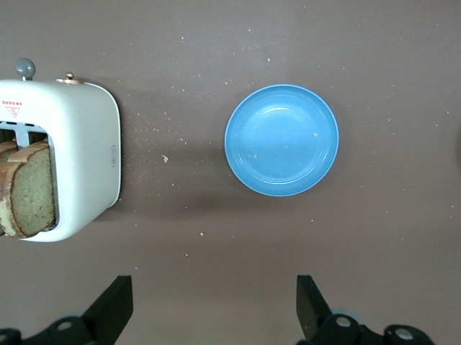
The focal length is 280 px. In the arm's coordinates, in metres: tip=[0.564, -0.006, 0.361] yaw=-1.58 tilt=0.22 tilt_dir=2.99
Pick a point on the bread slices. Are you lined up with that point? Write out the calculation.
Bread slices: pixel (29, 190)
Spot straight below the gripper: (233, 150)
Offset right in the picture ≈ -0.238 m
Offset up in the picture ≈ -0.004 m
Picture right, in the arm's axes = (cos(yaw), sin(yaw)) = (cos(-1.58), sin(-1.58)) = (-0.009, -1.000)
Picture up, in the arm's axes = (-sin(yaw), cos(yaw)) = (1.000, -0.009)
Move = offset right × picture right + offset up × picture up = -0.238 × (-0.009, -1.000) + (-0.004) × (1.000, -0.009) = (-0.002, 0.238) m
Target = tip + move = (0.564, -0.006) + (-0.002, 0.238) = (0.562, 0.232) m
Length of the move = √((-0.002)² + 0.238²) = 0.238 m
Lined up (within 0.02 m)? 0.238 ≥ 0.02, so no
